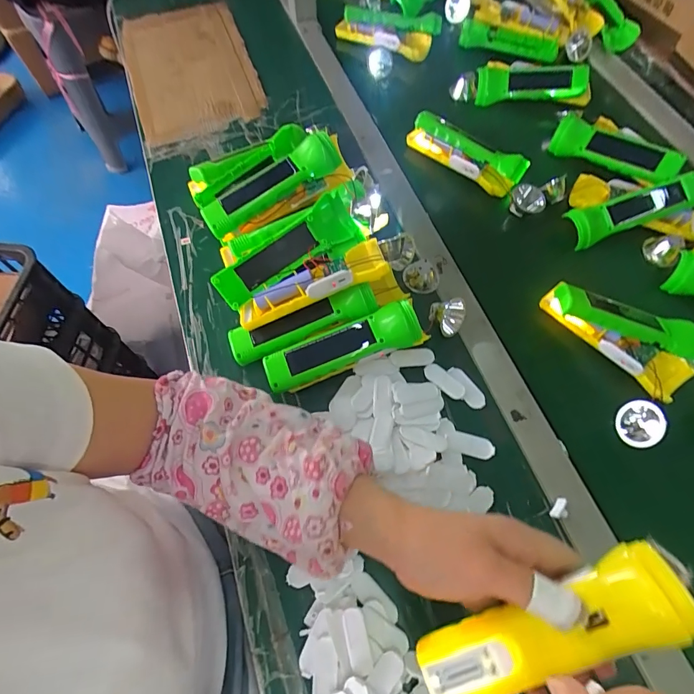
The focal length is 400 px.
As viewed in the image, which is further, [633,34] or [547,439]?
[633,34]

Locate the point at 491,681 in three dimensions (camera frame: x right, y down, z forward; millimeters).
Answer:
(88, 205, 246)

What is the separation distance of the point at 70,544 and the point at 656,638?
1.085ft

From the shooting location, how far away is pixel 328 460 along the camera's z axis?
290mm

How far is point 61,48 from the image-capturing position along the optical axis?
1.079 metres

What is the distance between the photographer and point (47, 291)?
65.8cm

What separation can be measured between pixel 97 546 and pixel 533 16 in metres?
0.939

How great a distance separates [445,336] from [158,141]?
51.6 cm

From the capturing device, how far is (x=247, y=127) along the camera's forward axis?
576 millimetres

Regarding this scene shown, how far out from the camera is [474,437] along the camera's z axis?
406 mm

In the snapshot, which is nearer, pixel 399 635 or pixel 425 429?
pixel 399 635

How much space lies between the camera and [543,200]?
516mm

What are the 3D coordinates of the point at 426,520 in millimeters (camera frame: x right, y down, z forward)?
(54, 118, 272)

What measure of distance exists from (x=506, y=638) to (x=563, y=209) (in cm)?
50.2

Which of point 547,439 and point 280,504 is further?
point 547,439

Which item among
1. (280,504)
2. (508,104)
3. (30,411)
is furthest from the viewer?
(508,104)

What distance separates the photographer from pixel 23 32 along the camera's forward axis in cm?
137.9

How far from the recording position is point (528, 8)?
0.683 meters

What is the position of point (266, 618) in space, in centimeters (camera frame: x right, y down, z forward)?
(-7.0, 23.7, 35.0)

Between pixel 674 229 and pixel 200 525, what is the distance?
0.686 m

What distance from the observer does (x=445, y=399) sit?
1.387 feet

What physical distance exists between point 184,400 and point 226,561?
0.223 metres

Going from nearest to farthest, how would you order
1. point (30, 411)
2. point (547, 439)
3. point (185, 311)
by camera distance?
point (30, 411), point (547, 439), point (185, 311)
